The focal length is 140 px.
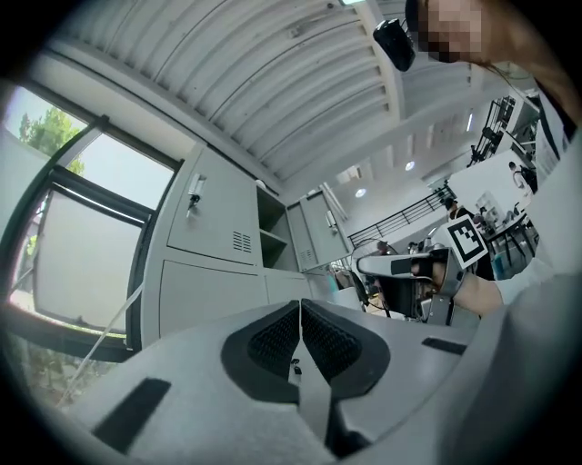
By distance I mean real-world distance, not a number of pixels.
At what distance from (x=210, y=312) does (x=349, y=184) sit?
6.47 meters

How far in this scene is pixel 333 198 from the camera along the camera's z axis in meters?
5.67

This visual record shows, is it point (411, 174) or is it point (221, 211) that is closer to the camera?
point (221, 211)

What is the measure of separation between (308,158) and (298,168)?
0.649ft

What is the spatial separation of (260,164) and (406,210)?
6914 millimetres

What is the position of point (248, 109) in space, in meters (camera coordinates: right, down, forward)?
(-0.463, -1.222, 1.044)

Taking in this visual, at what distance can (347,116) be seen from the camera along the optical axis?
126.5 centimetres

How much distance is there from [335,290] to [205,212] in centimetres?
87.4

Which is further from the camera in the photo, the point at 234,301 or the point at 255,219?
the point at 255,219

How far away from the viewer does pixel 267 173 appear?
5.473ft

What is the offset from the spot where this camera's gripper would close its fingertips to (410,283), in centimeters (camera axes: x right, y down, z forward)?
(16.9, 2.5, 5.8)

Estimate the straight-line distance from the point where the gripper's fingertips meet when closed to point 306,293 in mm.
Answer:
518

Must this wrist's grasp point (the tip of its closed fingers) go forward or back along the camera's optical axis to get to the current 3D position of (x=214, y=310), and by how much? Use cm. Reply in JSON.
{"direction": "forward", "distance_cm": 14.0}

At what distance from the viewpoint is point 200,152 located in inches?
15.96

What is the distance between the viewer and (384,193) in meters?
5.91

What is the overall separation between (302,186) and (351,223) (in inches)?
214.68

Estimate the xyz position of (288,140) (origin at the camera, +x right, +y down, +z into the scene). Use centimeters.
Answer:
(-8.2, -109.6, 144.0)

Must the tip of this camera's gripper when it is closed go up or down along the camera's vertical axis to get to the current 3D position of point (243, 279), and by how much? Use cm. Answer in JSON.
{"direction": "down", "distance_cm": 7.5}

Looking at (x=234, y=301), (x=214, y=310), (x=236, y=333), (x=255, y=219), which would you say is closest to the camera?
(x=236, y=333)

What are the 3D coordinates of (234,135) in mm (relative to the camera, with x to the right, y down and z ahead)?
(-671, -1065, 1243)

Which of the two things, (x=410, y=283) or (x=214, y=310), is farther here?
(x=214, y=310)

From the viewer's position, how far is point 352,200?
655.0 cm

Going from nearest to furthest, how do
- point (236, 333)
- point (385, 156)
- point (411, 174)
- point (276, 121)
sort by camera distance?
point (236, 333) < point (276, 121) < point (385, 156) < point (411, 174)

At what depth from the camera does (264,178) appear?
163.2cm

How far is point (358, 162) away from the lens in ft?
5.17

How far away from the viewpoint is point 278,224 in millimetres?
846

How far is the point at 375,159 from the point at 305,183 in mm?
4835
